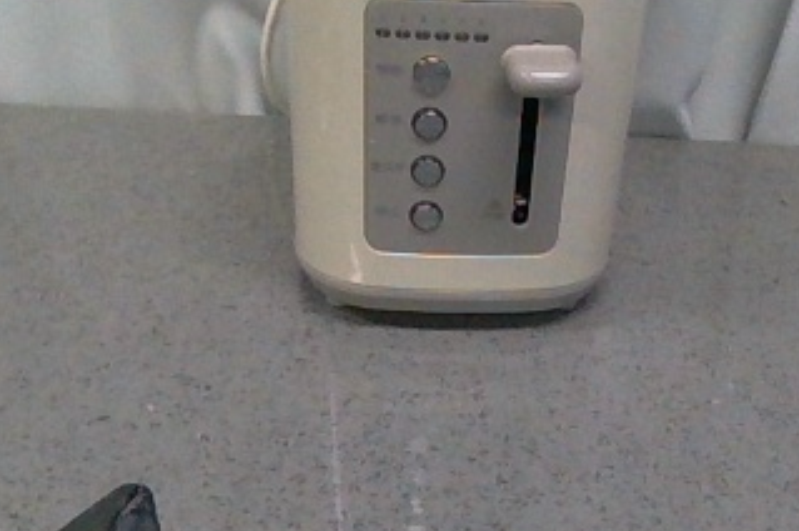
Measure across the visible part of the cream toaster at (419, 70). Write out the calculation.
Physical size ~ 14.5 cm
Endpoints: (286, 64), (631, 80)
Size in pixels = sqrt((631 - 286)**2 + (80 - 64)**2) = 345 px
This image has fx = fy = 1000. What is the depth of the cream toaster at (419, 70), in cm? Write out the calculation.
Depth = focal length * physical size / size in pixels = 1000 * 14.5 / 345 = 42.0 cm
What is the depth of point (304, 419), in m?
0.421
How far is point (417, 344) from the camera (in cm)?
47.4
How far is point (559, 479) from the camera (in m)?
0.400
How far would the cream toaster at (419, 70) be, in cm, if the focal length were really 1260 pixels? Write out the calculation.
Depth = focal length * physical size / size in pixels = 1260 * 14.5 / 345 = 53.0 cm
